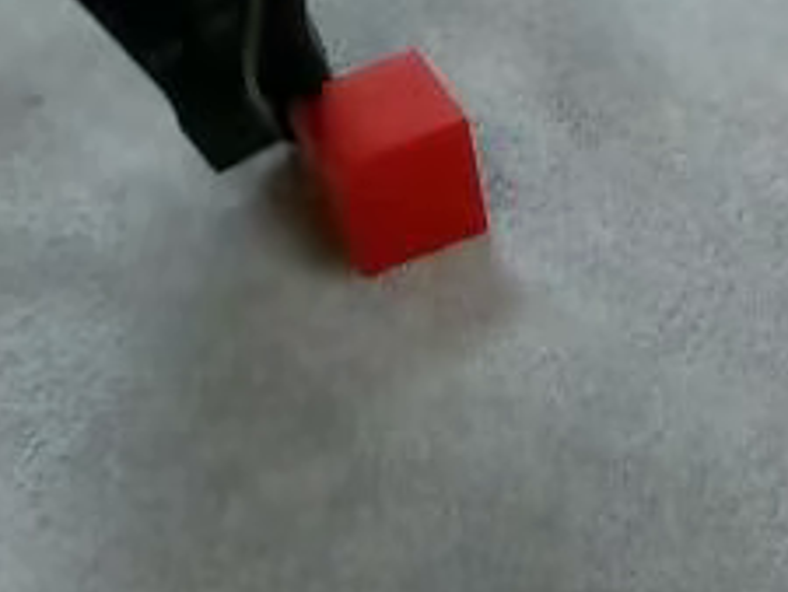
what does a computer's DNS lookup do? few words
turns domain names into IP addresses

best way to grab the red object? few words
grip two opposite flat sides

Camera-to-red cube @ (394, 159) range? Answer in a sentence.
It's about 574 mm away.

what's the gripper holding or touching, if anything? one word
cube

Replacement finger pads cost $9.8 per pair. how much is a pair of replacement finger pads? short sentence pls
A pair of replacement finger pads costs $9.8.

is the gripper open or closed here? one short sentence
Can't tell for sure, since only part of the black gripper is in view.

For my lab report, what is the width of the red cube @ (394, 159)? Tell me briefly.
45 mm

